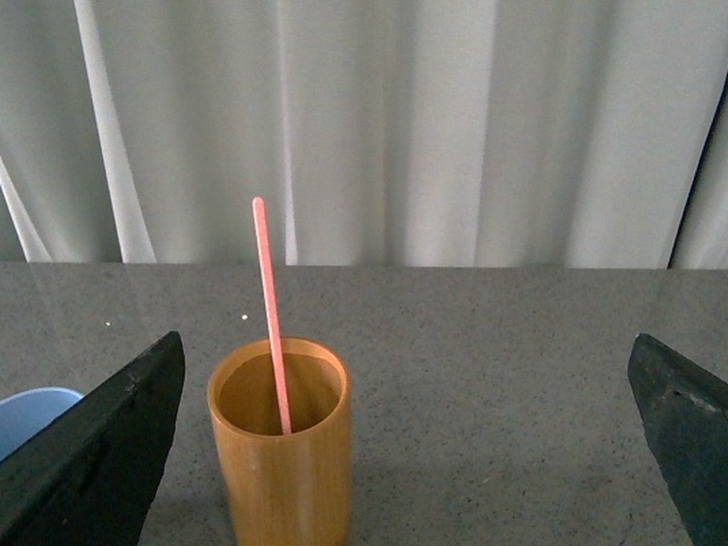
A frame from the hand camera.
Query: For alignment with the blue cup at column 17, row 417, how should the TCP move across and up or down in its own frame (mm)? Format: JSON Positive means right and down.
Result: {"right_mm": -218, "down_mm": 202}
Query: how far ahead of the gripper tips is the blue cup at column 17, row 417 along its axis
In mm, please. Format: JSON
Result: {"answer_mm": 154}
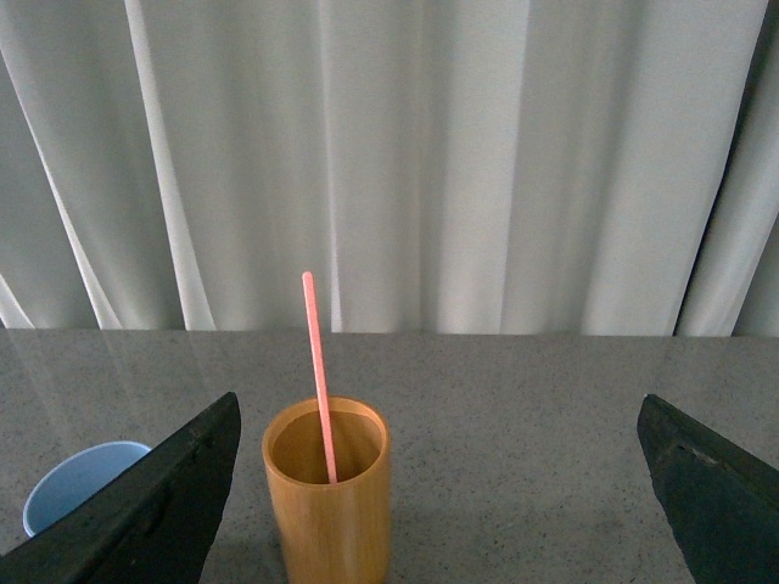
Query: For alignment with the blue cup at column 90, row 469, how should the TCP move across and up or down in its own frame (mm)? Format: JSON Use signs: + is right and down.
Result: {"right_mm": -218, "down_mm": 202}
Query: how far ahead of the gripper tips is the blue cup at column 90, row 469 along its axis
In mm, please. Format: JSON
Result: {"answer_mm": 154}
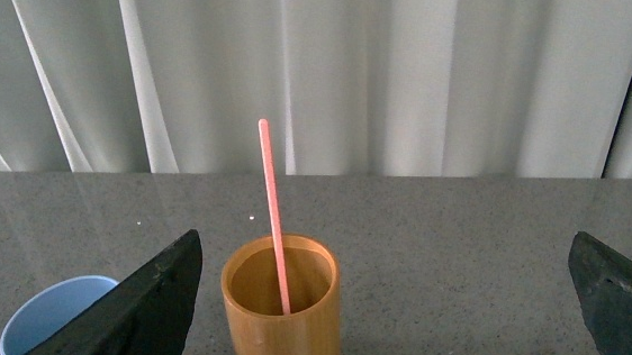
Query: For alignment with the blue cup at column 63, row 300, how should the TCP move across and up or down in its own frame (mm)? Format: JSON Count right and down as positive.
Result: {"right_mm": -218, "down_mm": 203}
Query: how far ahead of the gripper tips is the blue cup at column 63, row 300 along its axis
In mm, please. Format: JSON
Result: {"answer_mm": 155}
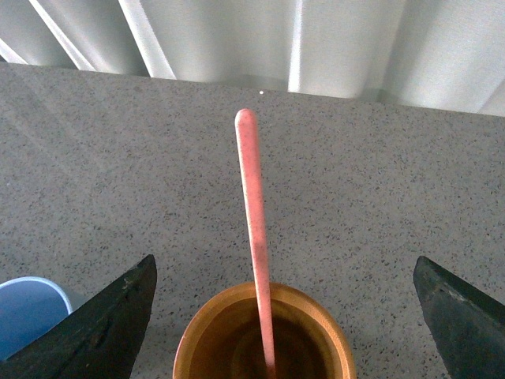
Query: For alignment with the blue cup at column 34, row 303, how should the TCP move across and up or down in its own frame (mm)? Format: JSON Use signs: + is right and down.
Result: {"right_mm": -157, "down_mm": 101}
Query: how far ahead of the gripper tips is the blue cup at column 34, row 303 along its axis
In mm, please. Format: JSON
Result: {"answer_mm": 69}
